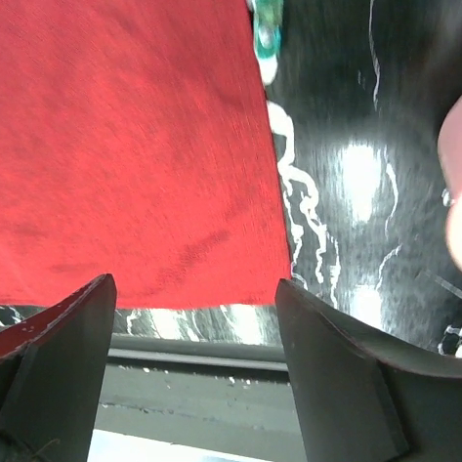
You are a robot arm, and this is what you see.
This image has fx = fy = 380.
Compute the lateral displacement of the cloth at pixel (69,142) from the center of the fingertips.
8 cm left

How far in front of the end effector tip, along its axis, is the cloth at pixel (69,142)?
13 cm

